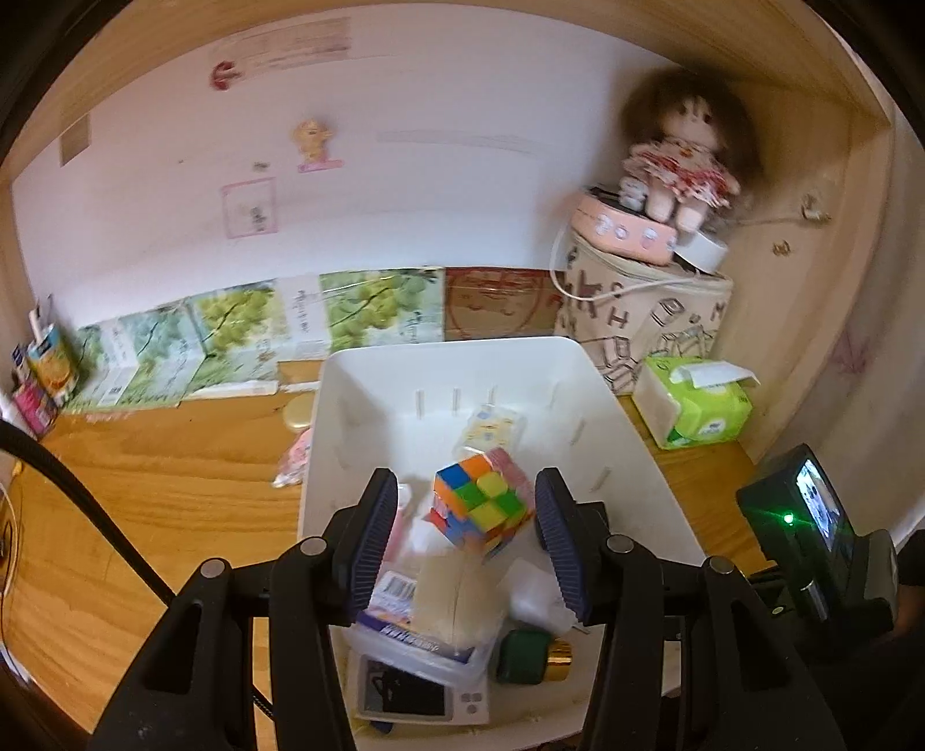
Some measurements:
Input: Grasp planning: width of the scrambled puzzle cube?
Output: 7.1 centimetres.
Input: At what distance from the camera does the white bin appear?
Output: 36.5 centimetres.
Input: Tell me the distance between the scrambled puzzle cube at <483, 496> and the white bin at <396, 408>.
Output: 17.0 centimetres.
